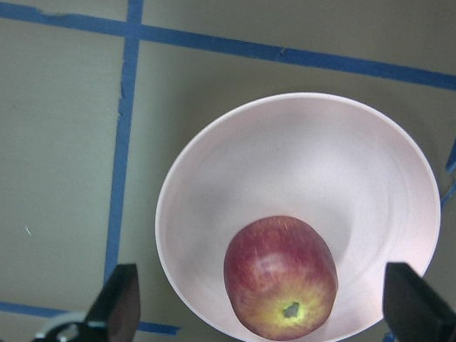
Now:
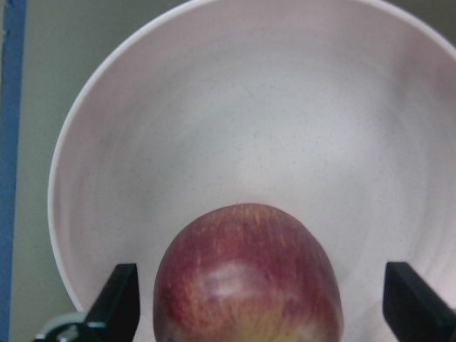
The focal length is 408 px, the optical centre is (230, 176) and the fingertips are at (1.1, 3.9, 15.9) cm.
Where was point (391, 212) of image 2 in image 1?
[367, 216]
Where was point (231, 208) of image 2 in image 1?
[268, 219]
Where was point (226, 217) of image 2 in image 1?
[267, 226]
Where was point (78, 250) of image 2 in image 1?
[170, 249]
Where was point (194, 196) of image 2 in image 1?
[241, 212]
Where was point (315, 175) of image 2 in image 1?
[318, 196]
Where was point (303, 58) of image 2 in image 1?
[310, 128]
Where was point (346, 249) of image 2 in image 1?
[339, 240]
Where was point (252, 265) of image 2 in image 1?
[287, 253]
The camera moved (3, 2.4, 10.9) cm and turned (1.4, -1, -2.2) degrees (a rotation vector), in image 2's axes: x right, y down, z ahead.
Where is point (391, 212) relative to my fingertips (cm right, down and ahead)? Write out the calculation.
Match in image 1: (367, 216)
Lens distortion: small, but the shift is too small to rely on once the turn is undone
Depth ~ 19.2 cm
Right of the camera = (x - centre x) * depth / focal length = (391 - 230) * 19.2 / 408 = 7.6 cm
Down from the camera = (y - centre y) * depth / focal length = (212 - 176) * 19.2 / 408 = 1.7 cm
From the fingertips = (right, down, depth) - fingertips = (7.6, 1.7, 19.2) - (1.1, 3.9, 15.9) = (6.5, -2.2, 3.3) cm
Between the fingers? no
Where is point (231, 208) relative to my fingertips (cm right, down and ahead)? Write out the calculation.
Match in image 1: (268, 219)
Lens distortion: small
Corrected for the turn = (268, 219) rotated by (-1.4, 1, 2.2) degrees = (273, 231)
Parallax in x = 273 - 231 = 42 px
Pixels from centre = 273 - 230 = 43 px
Depth = (focal length * move right - pixels from centre * move ahead) / parallax = (408 * 3 - 43 * 10.9) / 42 = (1224 - 468.7) / 42 = 755.3 / 42 = 18.0 cm
Right of the camera = (x - centre x) * depth / focal length = (231 - 230) * 18.0 / 408 = 0.0 cm
Down from the camera = (y - centre y) * depth / focal length = (208 - 176) * 18.0 / 408 = 1.4 cm
From the fingertips = (right, down, depth) - fingertips = (0.0, 1.4, 18.0) - (1.1, 3.9, 15.9) = (-1.1, -2.5, 2.1) cm
Between the fingers? no
